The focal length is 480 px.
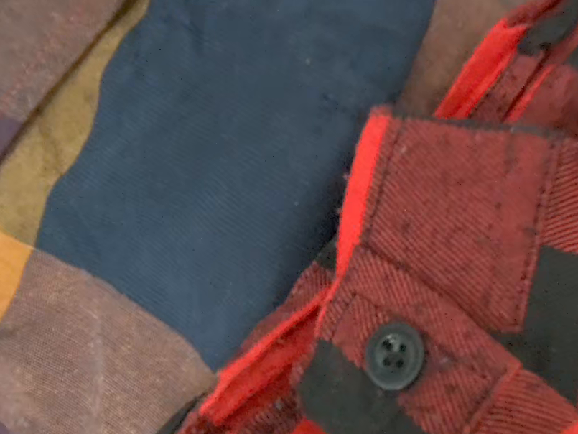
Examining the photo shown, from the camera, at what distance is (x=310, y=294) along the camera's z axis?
104 mm

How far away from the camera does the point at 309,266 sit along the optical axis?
11.5 cm

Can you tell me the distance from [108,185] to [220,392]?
0.067m

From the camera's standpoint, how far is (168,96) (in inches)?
5.36

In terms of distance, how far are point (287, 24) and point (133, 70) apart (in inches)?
1.78

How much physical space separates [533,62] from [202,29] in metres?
0.079

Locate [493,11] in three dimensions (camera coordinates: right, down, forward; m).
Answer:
(0.054, -0.051, 0.127)

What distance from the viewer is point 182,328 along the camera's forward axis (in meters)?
0.135

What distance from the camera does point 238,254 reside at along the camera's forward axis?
0.124 metres

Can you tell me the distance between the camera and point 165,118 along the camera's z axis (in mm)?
136

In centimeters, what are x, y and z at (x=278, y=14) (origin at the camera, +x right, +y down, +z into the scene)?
(0.0, -4.2, 12.0)

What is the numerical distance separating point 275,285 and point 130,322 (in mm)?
46

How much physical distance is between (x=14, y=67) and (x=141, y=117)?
0.038 metres

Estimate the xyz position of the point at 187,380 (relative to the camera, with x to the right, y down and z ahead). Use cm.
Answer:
(-2.5, 4.0, 13.2)

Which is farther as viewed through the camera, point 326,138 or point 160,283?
point 160,283

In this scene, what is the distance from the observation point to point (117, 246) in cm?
14.4

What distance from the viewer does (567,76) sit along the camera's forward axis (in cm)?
10.4

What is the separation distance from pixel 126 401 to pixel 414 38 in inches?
4.38

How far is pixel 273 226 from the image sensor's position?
118 mm
